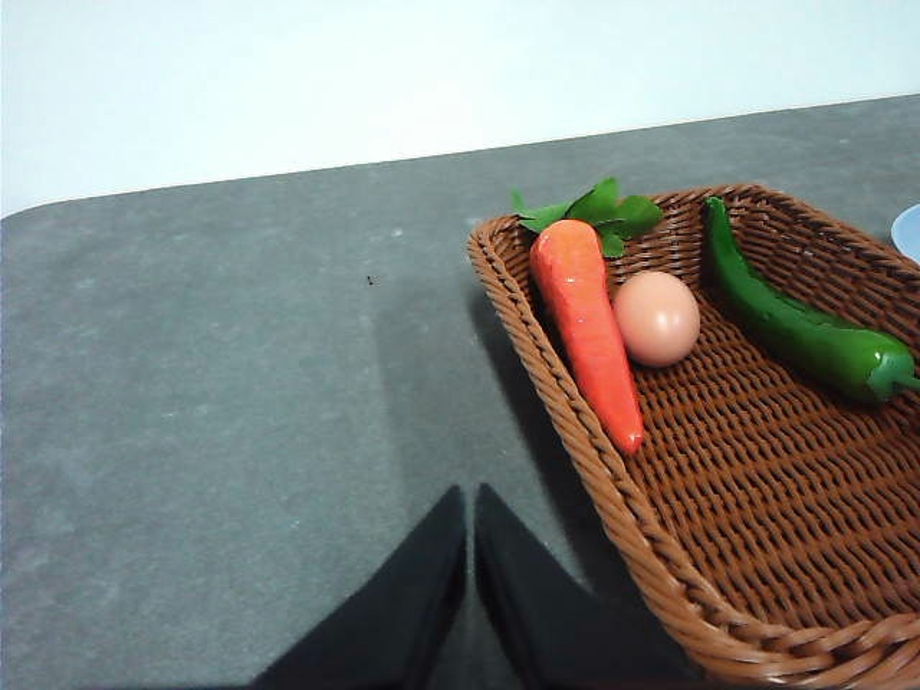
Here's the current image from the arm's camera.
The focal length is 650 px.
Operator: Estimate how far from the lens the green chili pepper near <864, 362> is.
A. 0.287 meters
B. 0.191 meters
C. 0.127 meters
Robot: A. 0.287 meters
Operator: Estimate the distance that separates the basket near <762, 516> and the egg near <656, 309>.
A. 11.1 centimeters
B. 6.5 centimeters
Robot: A. 11.1 centimeters
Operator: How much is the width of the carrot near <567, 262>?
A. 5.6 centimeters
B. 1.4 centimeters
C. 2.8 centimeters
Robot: C. 2.8 centimeters
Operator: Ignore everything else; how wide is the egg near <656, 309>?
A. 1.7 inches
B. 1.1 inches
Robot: A. 1.7 inches
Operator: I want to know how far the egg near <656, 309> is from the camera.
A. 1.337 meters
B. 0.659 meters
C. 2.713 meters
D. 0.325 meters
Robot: D. 0.325 meters
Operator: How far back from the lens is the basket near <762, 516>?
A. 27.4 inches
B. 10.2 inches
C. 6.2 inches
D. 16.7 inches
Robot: B. 10.2 inches
